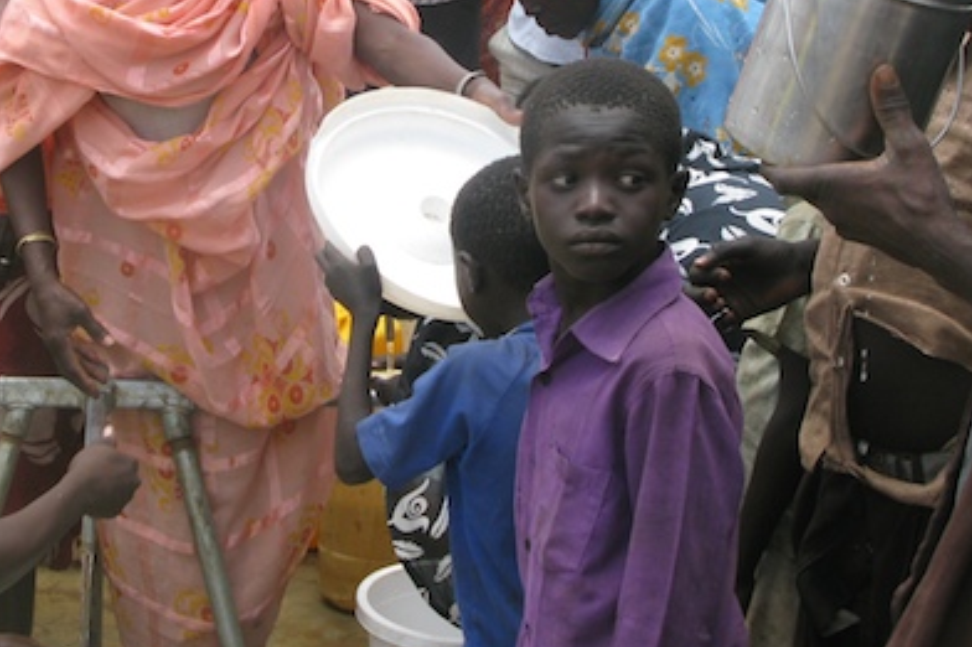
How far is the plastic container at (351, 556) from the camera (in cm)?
452.3
